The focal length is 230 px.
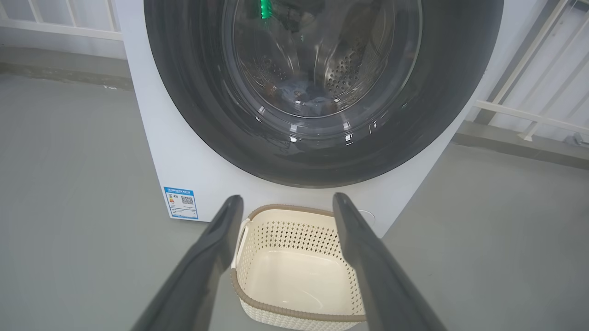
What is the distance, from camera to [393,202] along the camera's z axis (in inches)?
21.21

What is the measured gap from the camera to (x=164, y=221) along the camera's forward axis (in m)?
0.57

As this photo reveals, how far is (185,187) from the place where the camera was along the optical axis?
498mm

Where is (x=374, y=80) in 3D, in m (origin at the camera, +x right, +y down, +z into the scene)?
(0.139, -0.139, 0.388)

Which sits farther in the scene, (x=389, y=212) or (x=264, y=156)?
(x=389, y=212)

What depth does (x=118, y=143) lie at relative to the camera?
2.435ft

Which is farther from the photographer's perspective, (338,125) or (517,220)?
(517,220)

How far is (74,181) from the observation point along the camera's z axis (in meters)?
0.61

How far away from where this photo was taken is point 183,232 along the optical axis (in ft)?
1.84

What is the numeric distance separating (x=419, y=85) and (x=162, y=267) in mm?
613

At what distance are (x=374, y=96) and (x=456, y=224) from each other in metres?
0.62

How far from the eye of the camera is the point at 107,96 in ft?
2.91

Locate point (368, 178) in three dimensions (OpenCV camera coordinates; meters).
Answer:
(0.142, 0.034, 0.428)

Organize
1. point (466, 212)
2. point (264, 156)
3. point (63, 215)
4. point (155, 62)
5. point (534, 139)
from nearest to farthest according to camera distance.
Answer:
point (155, 62) < point (264, 156) < point (63, 215) < point (466, 212) < point (534, 139)

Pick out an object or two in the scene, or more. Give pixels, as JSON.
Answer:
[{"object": "clothes", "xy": [312, 99]}]

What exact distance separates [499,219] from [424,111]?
29.68 inches

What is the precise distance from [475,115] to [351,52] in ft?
4.94

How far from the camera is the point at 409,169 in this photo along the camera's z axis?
0.48 m
